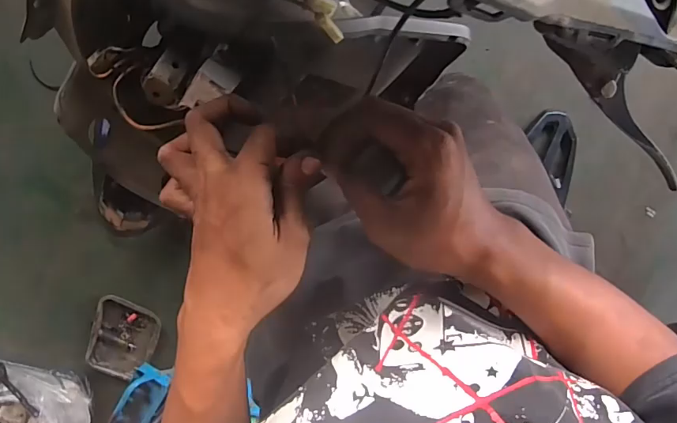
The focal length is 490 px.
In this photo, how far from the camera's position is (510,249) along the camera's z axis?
29.7cm

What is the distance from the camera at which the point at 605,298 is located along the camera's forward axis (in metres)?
0.293

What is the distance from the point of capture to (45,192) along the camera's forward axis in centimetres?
116.5

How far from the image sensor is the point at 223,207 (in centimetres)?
28.1

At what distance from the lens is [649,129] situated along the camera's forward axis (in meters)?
1.478

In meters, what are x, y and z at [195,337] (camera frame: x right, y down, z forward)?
(-0.088, 0.081, 0.296)

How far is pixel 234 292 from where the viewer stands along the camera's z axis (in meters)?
0.286

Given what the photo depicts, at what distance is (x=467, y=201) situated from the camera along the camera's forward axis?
0.938 feet

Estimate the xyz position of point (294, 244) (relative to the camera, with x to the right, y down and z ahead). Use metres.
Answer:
(-0.026, 0.020, 0.295)

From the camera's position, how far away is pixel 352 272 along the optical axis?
43.6 cm

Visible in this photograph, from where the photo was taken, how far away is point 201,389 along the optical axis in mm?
299

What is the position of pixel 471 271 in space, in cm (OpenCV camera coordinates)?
(8.6, 3.8, 30.0)

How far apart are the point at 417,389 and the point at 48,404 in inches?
55.29
